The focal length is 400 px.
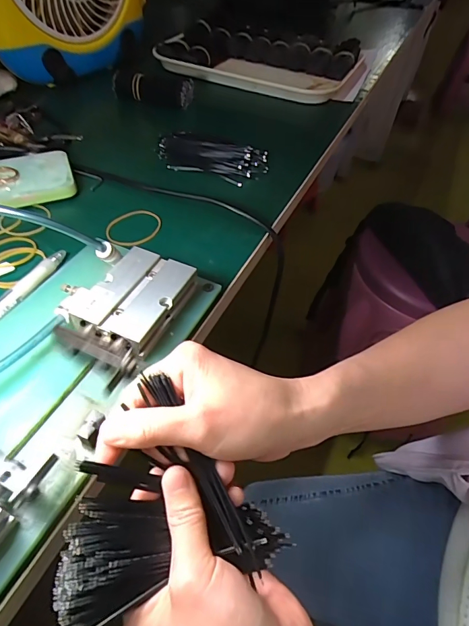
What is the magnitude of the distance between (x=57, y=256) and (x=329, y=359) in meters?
0.898

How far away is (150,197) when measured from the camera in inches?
15.17

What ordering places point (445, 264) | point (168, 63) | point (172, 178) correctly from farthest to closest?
point (445, 264) → point (168, 63) → point (172, 178)

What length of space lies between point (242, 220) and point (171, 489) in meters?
0.238

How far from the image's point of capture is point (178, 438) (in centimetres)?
19.9

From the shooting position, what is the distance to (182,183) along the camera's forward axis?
41.1cm

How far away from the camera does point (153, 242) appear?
1.147 feet

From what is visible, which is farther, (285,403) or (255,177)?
(255,177)

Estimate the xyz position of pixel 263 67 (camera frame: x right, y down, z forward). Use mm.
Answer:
(47, -396, 633)

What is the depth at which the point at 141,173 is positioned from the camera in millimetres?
426

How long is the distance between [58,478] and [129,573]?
0.059 m

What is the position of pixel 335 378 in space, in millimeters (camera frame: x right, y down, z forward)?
(59, 38, 233)

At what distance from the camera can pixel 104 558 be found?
19.0 centimetres

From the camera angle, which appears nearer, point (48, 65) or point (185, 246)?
point (185, 246)

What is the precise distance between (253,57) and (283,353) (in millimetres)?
706

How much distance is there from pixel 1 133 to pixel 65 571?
42.6 cm

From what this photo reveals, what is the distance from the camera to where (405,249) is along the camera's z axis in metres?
0.677

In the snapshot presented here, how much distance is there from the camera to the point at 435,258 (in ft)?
2.196

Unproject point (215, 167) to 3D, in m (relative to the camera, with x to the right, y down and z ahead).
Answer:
(-0.021, -0.156, 0.425)

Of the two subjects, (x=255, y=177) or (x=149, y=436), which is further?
(x=255, y=177)

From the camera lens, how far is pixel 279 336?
1.089m

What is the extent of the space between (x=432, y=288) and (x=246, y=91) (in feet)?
1.424

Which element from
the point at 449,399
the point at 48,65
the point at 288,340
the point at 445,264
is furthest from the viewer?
the point at 288,340
